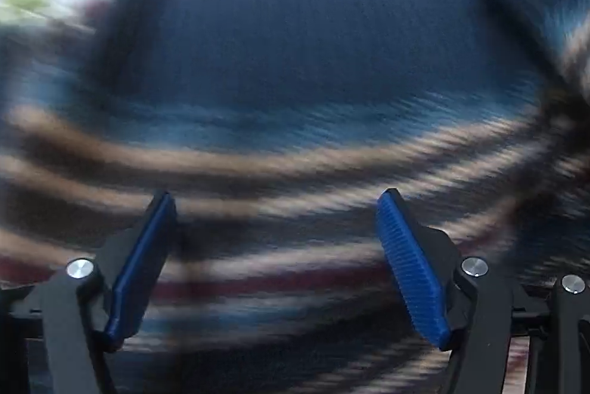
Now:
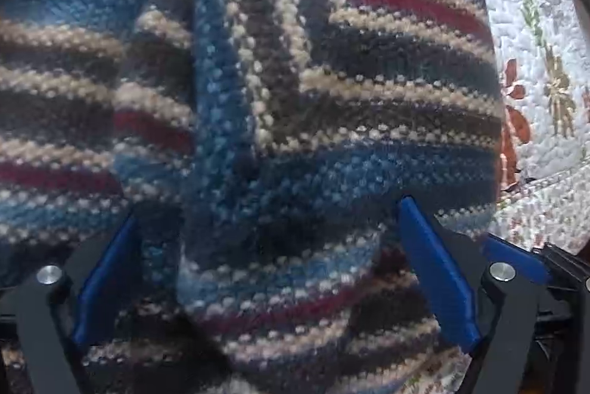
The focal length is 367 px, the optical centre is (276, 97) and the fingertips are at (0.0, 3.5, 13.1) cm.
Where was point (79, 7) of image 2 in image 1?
[185, 121]
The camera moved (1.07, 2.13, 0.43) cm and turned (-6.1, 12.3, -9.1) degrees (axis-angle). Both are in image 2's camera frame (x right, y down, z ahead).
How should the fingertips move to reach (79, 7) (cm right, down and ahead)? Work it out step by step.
In image 1: (185, 121)
Lens distortion: too large to triangulate
Estimated depth ≈ 12.0 cm
Right of the camera ≈ -7.4 cm
Down from the camera ≈ -3.4 cm
From the fingertips = (right, down, depth) - fingertips = (-7.4, -3.4, 12.0) - (0.0, 3.5, 13.1) = (-7.4, -6.9, -1.1) cm
Between the fingers? no
